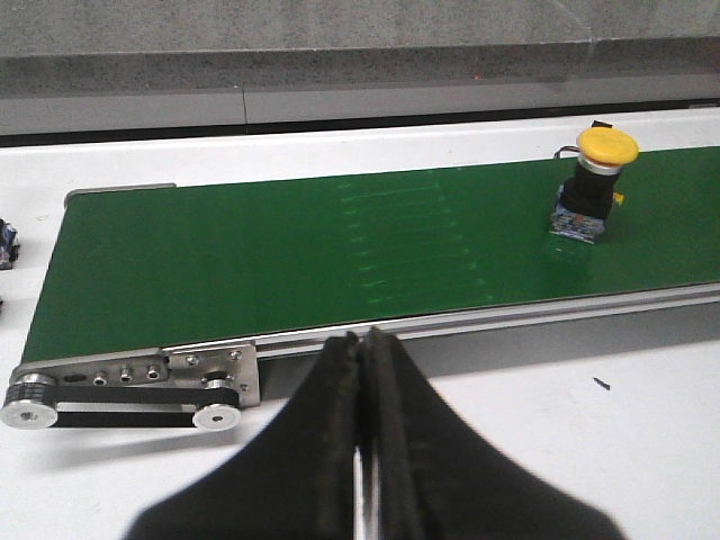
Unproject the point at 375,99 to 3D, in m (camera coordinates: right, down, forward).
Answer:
(0.015, -0.160, 0.608)

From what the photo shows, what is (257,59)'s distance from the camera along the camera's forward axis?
21.18 inches

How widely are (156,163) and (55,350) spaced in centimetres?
28.2

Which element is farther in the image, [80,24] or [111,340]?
[80,24]

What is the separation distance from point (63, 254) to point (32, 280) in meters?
0.10

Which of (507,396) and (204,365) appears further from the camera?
(507,396)

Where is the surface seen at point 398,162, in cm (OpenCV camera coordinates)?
(3.9, -8.6, 57.5)

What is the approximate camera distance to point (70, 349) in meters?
0.31

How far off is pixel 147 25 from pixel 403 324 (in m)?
0.42

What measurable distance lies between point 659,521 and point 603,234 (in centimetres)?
18.6

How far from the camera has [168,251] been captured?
37.0cm

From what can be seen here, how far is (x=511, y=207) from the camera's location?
1.376ft

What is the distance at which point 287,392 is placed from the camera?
379 mm

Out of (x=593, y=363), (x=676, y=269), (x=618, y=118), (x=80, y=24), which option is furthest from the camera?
(x=618, y=118)

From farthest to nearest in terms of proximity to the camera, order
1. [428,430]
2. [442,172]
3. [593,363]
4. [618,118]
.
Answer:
[618,118]
[442,172]
[593,363]
[428,430]

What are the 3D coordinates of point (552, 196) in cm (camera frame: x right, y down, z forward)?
(14.9, -3.8, 43.1)

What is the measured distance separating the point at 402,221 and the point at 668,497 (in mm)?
241

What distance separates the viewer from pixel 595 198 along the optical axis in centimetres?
37.5

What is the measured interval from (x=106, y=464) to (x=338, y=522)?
0.33 meters

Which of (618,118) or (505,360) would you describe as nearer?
(505,360)

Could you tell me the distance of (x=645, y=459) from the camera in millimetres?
354

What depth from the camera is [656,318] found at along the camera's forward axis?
1.441 feet

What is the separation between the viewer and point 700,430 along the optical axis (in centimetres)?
37.0
